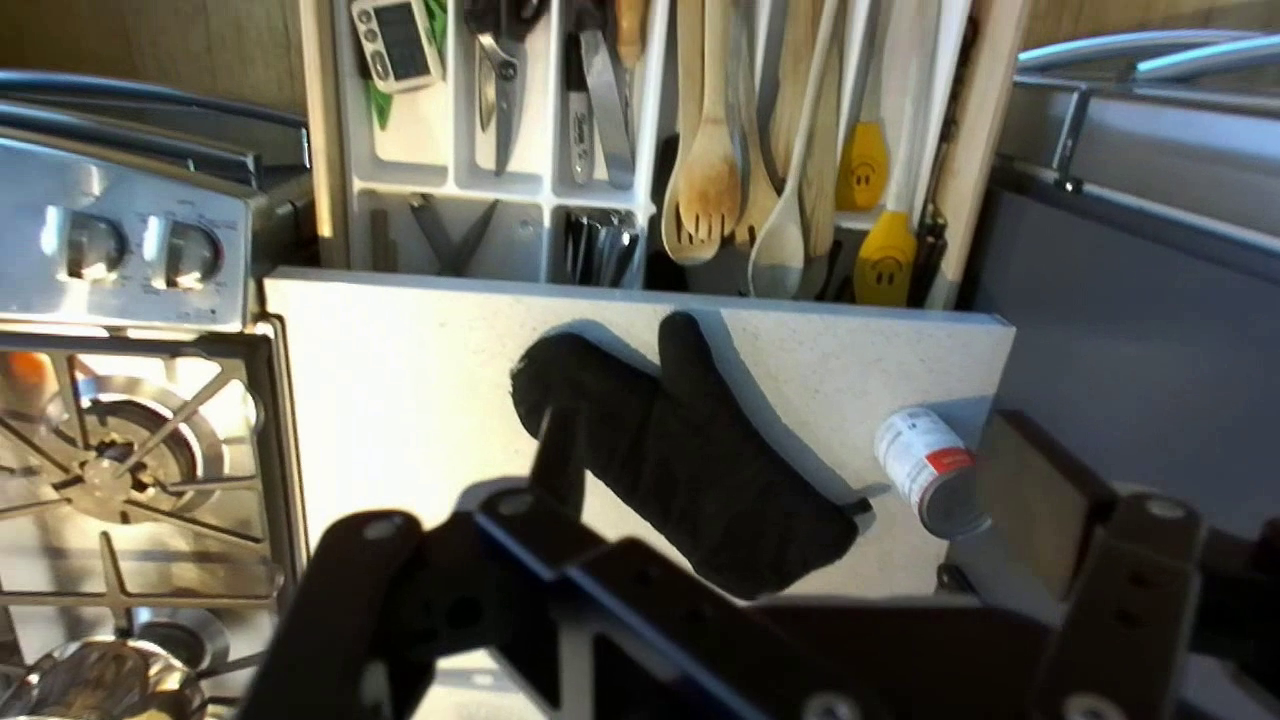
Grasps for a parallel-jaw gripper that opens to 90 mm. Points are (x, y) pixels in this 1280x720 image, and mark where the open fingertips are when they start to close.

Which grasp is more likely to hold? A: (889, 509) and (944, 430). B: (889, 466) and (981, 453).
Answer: B

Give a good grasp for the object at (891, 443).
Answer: [[908, 518], [968, 442]]

